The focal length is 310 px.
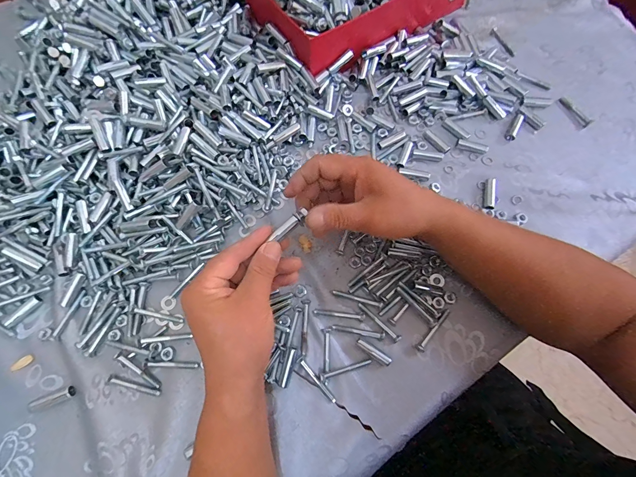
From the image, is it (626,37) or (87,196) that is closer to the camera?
(87,196)

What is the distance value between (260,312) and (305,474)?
0.571 feet

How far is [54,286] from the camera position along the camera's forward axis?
0.35 metres

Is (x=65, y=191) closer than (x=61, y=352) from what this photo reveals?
No

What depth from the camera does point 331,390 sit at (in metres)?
0.32

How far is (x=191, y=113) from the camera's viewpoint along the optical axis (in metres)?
0.40

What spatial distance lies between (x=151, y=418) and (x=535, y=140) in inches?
22.47

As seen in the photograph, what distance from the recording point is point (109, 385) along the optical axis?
319mm

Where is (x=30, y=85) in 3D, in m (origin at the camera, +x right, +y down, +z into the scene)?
(-0.381, -0.204, 0.414)

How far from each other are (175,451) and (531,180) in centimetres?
50.7

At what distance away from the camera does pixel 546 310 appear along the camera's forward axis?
0.996ft

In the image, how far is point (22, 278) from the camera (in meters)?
0.35

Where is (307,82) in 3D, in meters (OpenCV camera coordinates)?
(-0.014, -0.211, 0.423)

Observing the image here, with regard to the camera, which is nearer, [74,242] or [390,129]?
[74,242]

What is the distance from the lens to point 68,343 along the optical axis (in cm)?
33.3

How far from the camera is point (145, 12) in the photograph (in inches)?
17.43

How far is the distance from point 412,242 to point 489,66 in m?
0.30

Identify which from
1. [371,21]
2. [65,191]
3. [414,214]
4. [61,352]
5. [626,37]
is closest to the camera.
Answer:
[414,214]

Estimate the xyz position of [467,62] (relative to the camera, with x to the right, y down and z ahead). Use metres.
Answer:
(0.211, -0.249, 0.439)

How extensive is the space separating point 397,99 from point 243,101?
20.9 centimetres

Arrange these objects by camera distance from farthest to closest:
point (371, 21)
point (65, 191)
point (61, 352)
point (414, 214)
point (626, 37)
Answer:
point (626, 37)
point (371, 21)
point (65, 191)
point (61, 352)
point (414, 214)

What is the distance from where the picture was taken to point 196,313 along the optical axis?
0.792ft

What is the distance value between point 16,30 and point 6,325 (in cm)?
44.9
